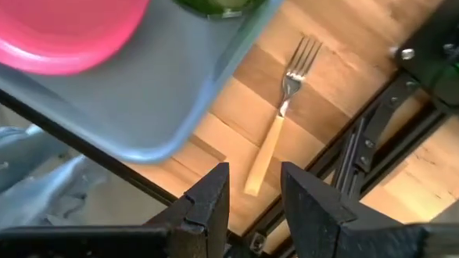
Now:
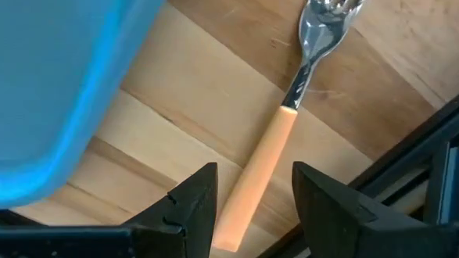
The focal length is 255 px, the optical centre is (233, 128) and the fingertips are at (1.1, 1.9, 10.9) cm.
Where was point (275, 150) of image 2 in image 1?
[275, 137]
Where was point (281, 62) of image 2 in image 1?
[276, 97]
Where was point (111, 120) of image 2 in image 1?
[200, 125]
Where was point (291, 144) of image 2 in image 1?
[282, 135]
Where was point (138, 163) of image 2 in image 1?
[210, 147]
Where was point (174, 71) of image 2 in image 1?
[230, 101]
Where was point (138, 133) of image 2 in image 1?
[211, 131]
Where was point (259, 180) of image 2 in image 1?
[267, 155]
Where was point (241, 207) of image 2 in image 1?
[258, 169]
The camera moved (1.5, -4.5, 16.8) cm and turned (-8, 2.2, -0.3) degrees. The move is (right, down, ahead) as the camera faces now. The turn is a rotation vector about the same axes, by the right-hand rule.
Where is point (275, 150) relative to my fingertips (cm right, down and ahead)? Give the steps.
Same point in image 1: (275, 137)
Lens distortion: small
Without the rotation = (275, 137) rotated by (8, -2.2, 0.3) degrees = (265, 102)
Parallax in y = 102 - 150 = -48 px
Pixels from centre = 102 - 128 = -26 px
Depth = (focal length * move down - pixels from centre * move ahead) / parallax = (255 * (-4.5) - (-26) * 16.8) / (-48) = (-1147.5 - (-436.8)) / (-48) = -710.7 / (-48) = 14.8 cm
Right of the camera = (x - centre x) * depth / focal length = (275 - 233) * 14.8 / 255 = 2.4 cm
Down from the camera = (y - centre y) * depth / focal length = (150 - 128) * 14.8 / 255 = 1.3 cm
Offset = (right, down, depth) - fingertips = (2.4, 1.3, 14.8) - (1.1, 1.9, 10.9) = (1.3, -0.6, 3.9) cm
Between the fingers? no
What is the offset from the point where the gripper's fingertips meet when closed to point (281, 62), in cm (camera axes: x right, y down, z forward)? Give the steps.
Same point in image 1: (276, 97)
Lens distortion: small
Without the rotation = (276, 97) rotated by (8, -2.2, 0.3) degrees = (267, 60)
Parallax in x = 267 - 281 = -14 px
Pixels from centre = 267 - 233 = 34 px
Depth = (focal length * move right - pixels from centre * move ahead) / parallax = (255 * 1.5 - 34 * 16.8) / (-14) = (382.5 - 571.2) / (-14) = -188.7 / (-14) = 13.5 cm
Right of the camera = (x - centre x) * depth / focal length = (281 - 233) * 13.5 / 255 = 2.5 cm
Down from the camera = (y - centre y) * depth / focal length = (62 - 128) * 13.5 / 255 = -3.5 cm
Offset = (right, down, depth) - fingertips = (2.5, -3.5, 13.5) - (1.1, 1.9, 10.9) = (1.4, -5.4, 2.6) cm
Between the fingers? no
